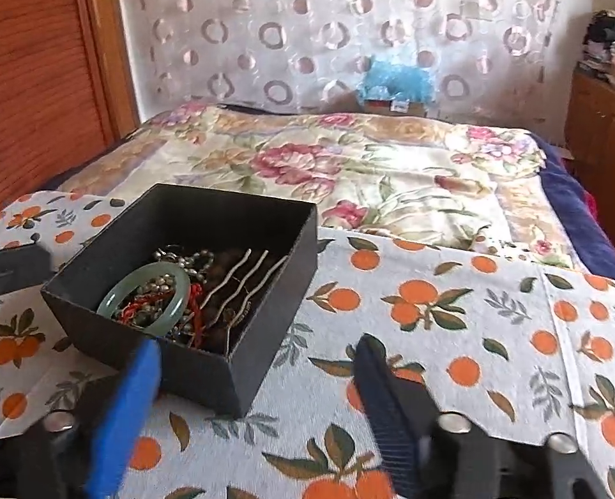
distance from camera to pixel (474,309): 9.8 inches
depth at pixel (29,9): 29.5 inches
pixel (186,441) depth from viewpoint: 7.1 inches
